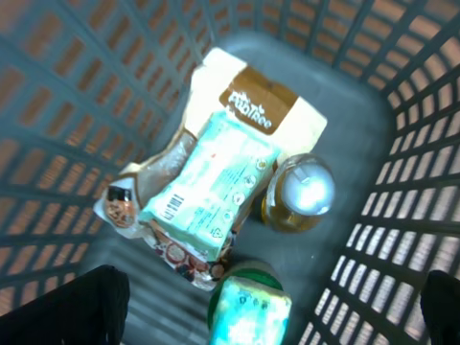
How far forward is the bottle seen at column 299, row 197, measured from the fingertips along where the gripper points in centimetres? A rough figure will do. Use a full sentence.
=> To be level with the bottle seen at column 299, row 197, the gripper must still advance 8 cm.
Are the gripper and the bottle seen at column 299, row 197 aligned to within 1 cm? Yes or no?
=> No.
